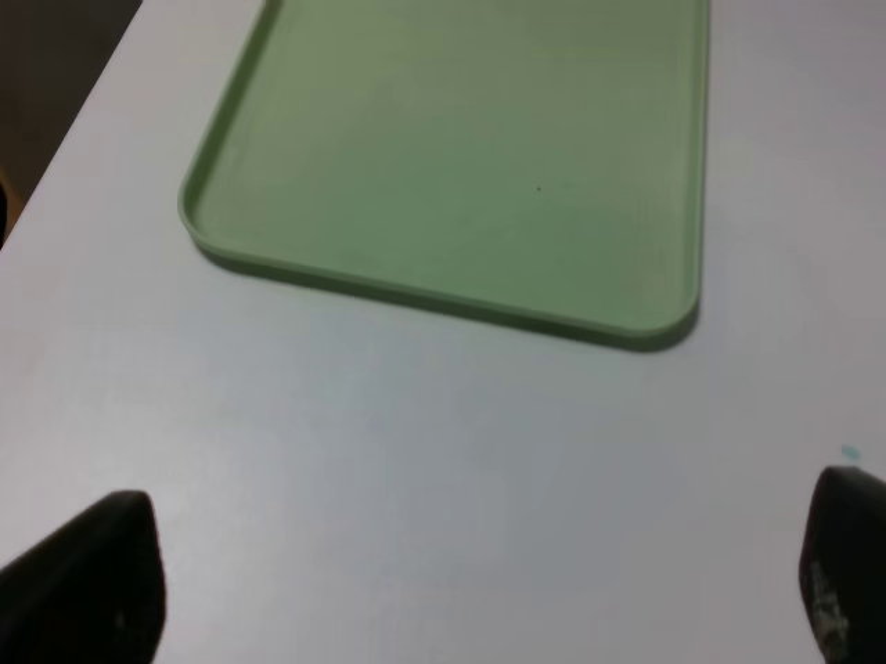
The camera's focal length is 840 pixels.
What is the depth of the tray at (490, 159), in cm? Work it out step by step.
Actual span: about 27.5 cm
Opposite edges: (195, 159), (702, 174)
Span in pixels = sqrt((702 - 195)^2 + (174 - 159)^2) = 507 px
Distance from the camera = focal length * actual span / span in pixels = 840 * 27.5 / 507 = 45.6 cm
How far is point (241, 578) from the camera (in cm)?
34.2
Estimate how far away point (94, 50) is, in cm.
73.8
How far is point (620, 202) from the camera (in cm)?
45.9
